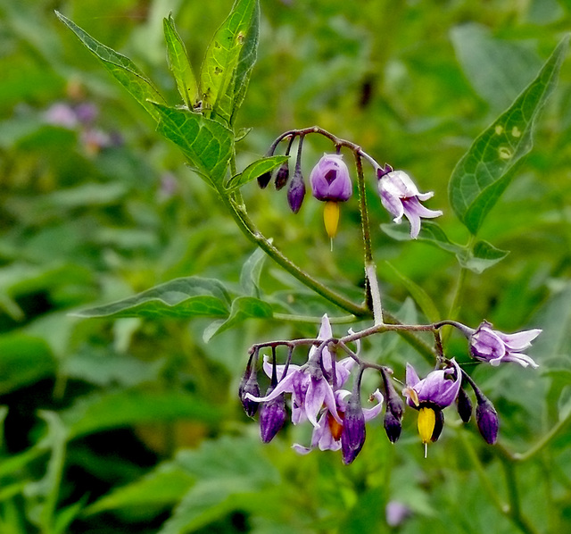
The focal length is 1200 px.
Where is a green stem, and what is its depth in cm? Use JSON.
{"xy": [367, 248], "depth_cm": 19.2}
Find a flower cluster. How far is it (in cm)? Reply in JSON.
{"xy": [346, 405], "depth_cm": 18.2}
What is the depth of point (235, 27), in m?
0.184
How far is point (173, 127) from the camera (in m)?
0.177
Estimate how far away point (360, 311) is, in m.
0.196
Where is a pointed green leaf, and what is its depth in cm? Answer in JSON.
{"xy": [501, 148], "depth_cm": 20.7}
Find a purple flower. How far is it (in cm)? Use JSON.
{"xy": [310, 381], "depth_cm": 18.0}
